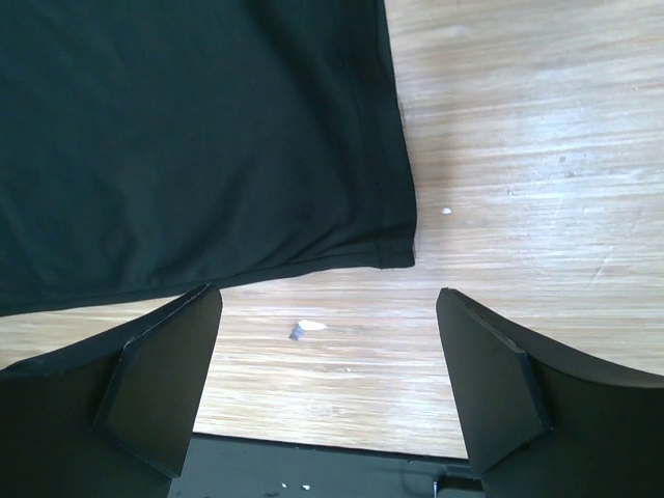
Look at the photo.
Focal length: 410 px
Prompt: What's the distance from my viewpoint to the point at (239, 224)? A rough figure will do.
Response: 23 centimeters

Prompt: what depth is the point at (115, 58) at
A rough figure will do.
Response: 21 centimeters

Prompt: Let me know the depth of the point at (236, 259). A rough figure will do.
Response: 24 centimeters

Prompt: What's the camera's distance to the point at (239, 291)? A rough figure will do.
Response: 25 centimeters

